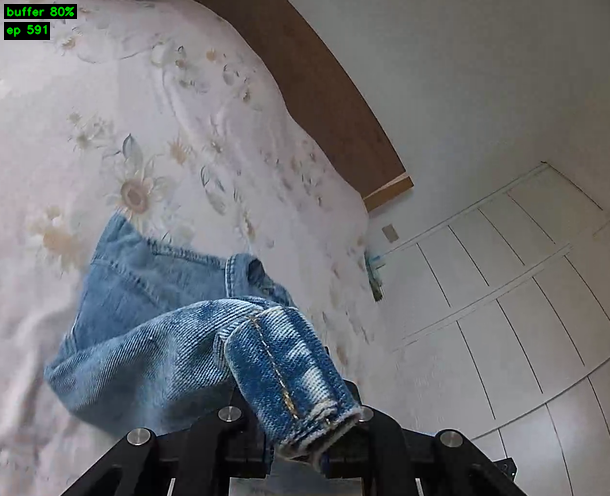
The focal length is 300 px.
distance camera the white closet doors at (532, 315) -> The white closet doors at (532, 315) sits about 1.40 m away.
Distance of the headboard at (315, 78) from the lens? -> About 1.50 m from the camera.
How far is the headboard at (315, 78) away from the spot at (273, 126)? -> 0.61 m
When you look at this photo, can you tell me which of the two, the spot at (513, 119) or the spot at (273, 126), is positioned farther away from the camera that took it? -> My answer is the spot at (513, 119).
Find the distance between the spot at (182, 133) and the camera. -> Estimated at 0.61 m.
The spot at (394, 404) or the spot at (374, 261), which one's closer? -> It's the spot at (394, 404).
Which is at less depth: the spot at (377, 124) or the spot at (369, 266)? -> It's the spot at (377, 124).
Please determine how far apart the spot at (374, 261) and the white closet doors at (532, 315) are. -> It's about 1.32 m.
